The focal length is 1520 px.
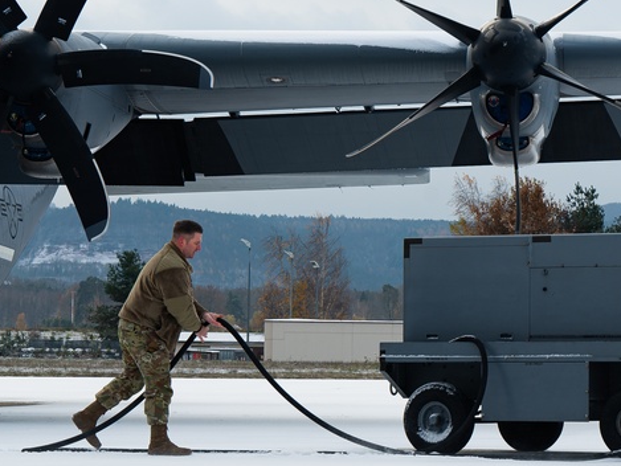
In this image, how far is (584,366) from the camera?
1231 centimetres

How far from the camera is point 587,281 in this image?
12.8 metres

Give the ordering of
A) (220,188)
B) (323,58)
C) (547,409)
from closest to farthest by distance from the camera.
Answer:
(547,409) < (323,58) < (220,188)

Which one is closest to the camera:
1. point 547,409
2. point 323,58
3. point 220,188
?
point 547,409

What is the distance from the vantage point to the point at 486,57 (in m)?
16.5

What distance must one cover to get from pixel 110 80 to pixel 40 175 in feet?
6.16

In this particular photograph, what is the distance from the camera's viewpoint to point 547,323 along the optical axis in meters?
12.9

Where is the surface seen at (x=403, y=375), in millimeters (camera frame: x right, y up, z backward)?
(812, -1246, -13323)

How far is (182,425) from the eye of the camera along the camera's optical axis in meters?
17.6

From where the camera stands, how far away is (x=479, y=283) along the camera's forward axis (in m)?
13.1

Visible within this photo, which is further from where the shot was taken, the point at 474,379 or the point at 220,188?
the point at 220,188

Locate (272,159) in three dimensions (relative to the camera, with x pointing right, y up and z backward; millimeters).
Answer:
(-521, 1001, -20740)

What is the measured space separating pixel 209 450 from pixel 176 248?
1.74m

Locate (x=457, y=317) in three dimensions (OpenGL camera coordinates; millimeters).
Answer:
(1278, -734, -13189)

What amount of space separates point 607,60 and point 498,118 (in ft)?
6.49

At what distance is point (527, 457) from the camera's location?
12450 mm

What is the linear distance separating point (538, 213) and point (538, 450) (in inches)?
2525

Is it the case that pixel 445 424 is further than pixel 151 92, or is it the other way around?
pixel 151 92

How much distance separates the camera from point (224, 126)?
67.3ft

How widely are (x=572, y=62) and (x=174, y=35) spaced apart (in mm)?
4840

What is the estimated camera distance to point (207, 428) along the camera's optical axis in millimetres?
17027

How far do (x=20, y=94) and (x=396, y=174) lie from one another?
621cm

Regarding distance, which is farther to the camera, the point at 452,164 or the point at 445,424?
the point at 452,164
